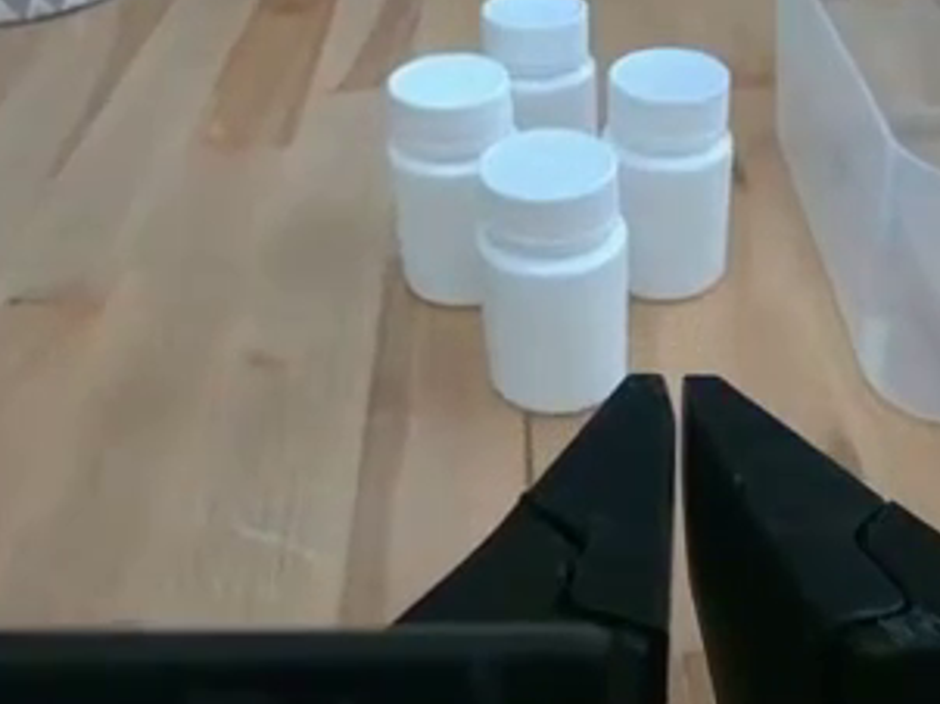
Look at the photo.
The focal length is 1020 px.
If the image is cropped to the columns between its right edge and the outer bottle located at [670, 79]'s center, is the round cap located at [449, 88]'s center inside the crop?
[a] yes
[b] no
b

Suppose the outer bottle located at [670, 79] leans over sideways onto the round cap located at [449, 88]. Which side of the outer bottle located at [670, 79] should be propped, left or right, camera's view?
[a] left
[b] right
a

